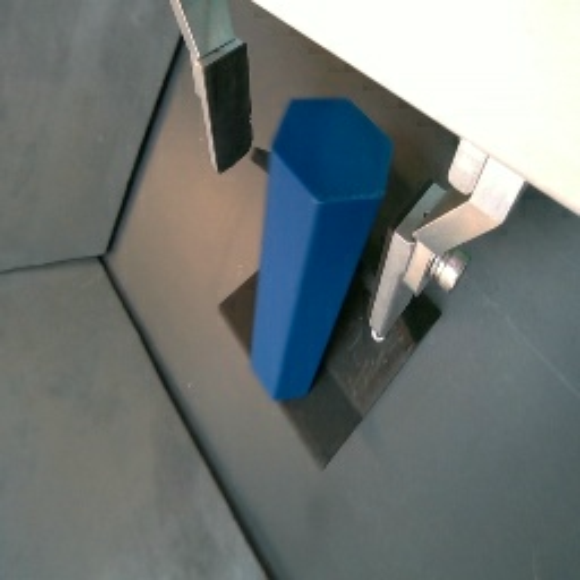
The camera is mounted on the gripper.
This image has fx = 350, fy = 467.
Query: Nearer to camera: the spot at x=214, y=139, or the spot at x=522, y=359?
[a] the spot at x=214, y=139 [b] the spot at x=522, y=359
Result: [a]
Query: Nearer to camera: the spot at x=250, y=467, or the spot at x=395, y=173?
[a] the spot at x=250, y=467 [b] the spot at x=395, y=173
Result: [b]
Query: Nearer to camera: the spot at x=343, y=105, or the spot at x=16, y=152?
[a] the spot at x=343, y=105 [b] the spot at x=16, y=152
Result: [a]
Query: I want to know how far the spot at x=193, y=259 is from the camera.
[a] 0.34 m [b] 0.08 m [c] 0.04 m [d] 0.17 m
Result: [a]
Query: Determine the distance from the spot at x=395, y=173 to the spot at x=343, y=105.
[a] 0.18 m [b] 0.10 m
Result: [b]
